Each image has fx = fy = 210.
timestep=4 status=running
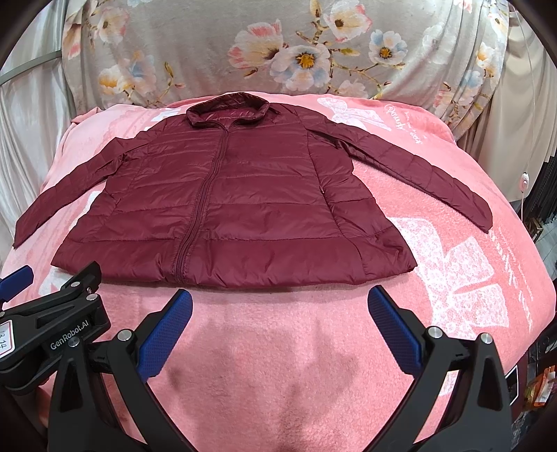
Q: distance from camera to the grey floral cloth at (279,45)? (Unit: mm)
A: 511
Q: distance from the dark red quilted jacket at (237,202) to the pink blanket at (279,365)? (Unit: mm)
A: 209
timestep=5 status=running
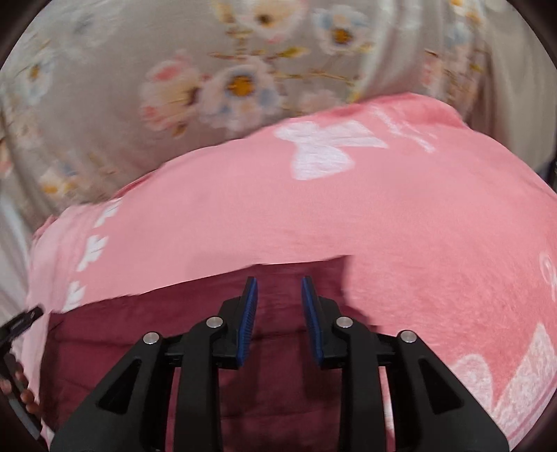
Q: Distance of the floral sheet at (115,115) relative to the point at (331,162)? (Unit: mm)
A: 538
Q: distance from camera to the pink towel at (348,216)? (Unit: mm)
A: 286
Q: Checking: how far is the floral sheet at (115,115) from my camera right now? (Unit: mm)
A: 371
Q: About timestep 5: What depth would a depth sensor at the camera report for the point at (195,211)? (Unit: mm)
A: 382
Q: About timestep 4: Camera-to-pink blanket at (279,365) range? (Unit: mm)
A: 170
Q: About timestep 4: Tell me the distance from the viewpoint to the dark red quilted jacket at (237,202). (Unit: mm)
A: 287
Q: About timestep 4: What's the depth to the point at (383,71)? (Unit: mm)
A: 581
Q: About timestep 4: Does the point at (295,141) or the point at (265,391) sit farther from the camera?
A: point at (295,141)
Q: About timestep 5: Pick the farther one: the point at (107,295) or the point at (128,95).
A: point at (128,95)
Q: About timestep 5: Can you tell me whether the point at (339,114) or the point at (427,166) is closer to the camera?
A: point at (427,166)
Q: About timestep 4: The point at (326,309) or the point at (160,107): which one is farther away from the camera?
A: point at (160,107)
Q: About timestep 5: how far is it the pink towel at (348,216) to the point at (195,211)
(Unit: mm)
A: 270
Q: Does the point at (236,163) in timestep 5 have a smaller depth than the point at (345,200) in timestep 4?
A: no
